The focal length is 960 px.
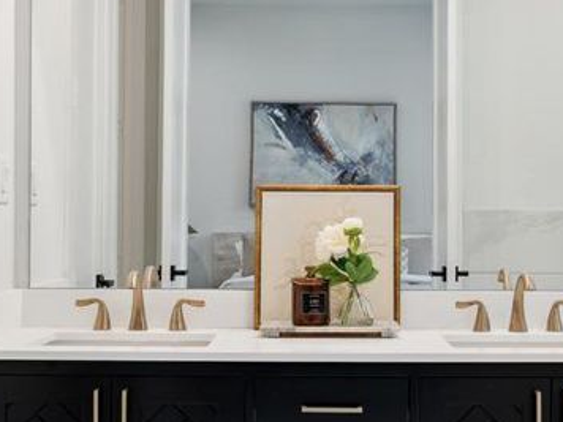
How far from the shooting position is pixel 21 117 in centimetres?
275

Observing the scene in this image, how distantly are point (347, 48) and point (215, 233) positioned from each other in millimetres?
651

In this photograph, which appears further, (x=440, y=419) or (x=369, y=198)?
(x=369, y=198)

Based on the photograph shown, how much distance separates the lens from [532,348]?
2507mm

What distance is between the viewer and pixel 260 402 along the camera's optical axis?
2.27 meters

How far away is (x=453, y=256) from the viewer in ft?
8.96

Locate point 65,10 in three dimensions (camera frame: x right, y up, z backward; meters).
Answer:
(-0.61, 0.57, -2.79)

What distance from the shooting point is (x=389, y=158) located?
2.74m

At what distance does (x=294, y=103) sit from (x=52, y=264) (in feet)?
2.70

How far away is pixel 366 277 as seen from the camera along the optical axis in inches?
103

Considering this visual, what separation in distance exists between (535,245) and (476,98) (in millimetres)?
453

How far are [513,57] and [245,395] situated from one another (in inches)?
48.8

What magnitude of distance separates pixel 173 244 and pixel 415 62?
34.1 inches

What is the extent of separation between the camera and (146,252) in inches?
109

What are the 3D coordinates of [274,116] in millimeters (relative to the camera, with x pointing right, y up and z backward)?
(-18, 271, -2761)

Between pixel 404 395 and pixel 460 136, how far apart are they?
84cm

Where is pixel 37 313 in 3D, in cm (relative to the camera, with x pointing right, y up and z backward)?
(-68, -29, -275)

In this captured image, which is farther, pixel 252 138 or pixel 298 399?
pixel 252 138

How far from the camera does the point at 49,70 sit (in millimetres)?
2781

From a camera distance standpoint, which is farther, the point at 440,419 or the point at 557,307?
the point at 557,307

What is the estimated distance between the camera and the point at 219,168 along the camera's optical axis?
2.77m
